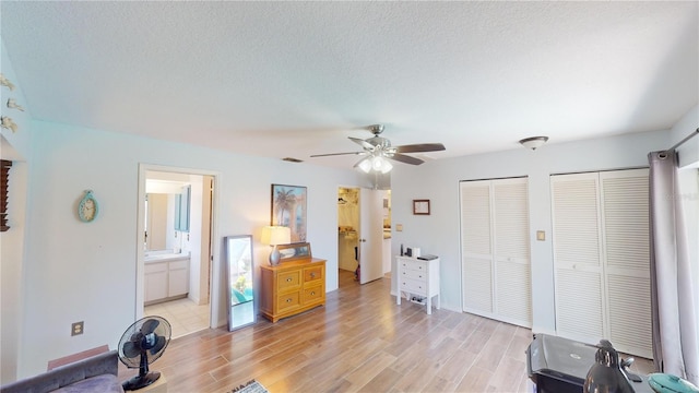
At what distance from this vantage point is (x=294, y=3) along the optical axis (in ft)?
3.47

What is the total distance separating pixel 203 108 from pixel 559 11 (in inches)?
88.6

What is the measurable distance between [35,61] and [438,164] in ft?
13.6

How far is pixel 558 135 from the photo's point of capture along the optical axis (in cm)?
289

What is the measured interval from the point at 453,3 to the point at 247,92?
135 cm

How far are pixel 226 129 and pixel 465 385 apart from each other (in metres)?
3.19

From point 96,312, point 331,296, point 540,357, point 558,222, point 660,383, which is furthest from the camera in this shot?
point 331,296

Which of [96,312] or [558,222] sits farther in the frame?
[558,222]

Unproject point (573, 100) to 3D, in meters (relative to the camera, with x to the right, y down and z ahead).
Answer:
(1.64, -0.70, 1.97)

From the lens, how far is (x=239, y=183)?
376 centimetres

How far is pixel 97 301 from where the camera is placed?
265cm

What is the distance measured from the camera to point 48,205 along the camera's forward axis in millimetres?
2426

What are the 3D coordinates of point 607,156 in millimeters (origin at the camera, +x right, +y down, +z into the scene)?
(2811, -434, 2945)

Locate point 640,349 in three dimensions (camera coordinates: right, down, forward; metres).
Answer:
(2.98, 1.57, 2.77)

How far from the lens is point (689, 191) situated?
7.82 ft

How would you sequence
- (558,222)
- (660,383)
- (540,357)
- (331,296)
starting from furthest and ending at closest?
(331,296), (558,222), (540,357), (660,383)

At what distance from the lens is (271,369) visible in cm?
254

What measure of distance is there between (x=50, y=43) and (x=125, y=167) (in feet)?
6.04

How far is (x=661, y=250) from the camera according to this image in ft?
7.91

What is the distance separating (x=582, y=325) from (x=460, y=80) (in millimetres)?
3248

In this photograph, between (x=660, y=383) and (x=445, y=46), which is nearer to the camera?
(x=660, y=383)

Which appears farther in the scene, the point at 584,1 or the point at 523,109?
the point at 523,109

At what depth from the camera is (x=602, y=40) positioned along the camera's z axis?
50.4 inches
